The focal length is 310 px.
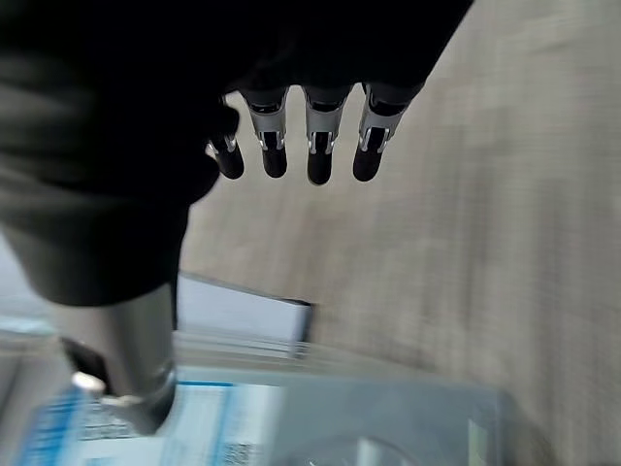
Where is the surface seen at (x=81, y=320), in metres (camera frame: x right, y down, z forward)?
(-0.044, 0.015, 0.063)

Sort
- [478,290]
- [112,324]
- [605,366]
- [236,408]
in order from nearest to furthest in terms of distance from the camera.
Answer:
[112,324] → [236,408] → [605,366] → [478,290]

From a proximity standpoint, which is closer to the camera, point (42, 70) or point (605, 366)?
point (42, 70)

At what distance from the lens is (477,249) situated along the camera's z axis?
605 millimetres

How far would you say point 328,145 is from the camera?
175 mm

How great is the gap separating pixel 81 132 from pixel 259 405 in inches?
8.58

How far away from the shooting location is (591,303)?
48.3 centimetres

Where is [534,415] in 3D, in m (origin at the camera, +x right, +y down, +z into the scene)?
(0.364, 0.255, 0.467)

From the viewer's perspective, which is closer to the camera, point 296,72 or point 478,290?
point 296,72

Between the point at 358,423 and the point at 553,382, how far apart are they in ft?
1.402

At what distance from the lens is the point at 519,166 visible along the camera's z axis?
64.1 centimetres

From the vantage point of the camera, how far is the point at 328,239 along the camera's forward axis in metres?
0.859

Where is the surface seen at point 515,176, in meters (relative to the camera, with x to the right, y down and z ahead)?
(0.459, -0.149, 0.642)

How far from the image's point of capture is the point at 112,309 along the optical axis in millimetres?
64

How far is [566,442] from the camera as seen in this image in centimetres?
45.6

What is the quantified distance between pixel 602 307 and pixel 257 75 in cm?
63.9

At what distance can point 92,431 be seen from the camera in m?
0.164

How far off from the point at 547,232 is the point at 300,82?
66.8 cm

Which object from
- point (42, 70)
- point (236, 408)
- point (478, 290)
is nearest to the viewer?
point (42, 70)

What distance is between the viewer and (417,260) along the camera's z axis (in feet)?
2.285

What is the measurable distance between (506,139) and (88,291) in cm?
83.3

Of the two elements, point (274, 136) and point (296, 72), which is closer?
point (296, 72)

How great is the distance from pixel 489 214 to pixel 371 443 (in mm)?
533
